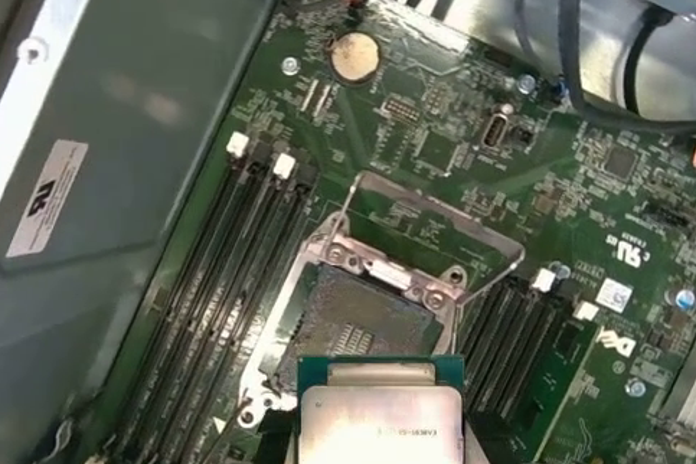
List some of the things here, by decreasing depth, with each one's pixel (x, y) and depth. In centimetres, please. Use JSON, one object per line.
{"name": "black cable", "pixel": [654, 18], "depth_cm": 25.1}
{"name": "black memory slot", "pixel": [520, 327], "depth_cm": 24.8}
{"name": "black memory slot", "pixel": [480, 368], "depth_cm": 24.7}
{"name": "black memory slot", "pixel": [166, 332], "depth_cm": 24.6}
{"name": "black memory slot", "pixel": [542, 337], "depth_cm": 24.5}
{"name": "black memory slot", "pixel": [212, 316], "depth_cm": 24.5}
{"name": "black memory slot", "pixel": [224, 234], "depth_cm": 24.4}

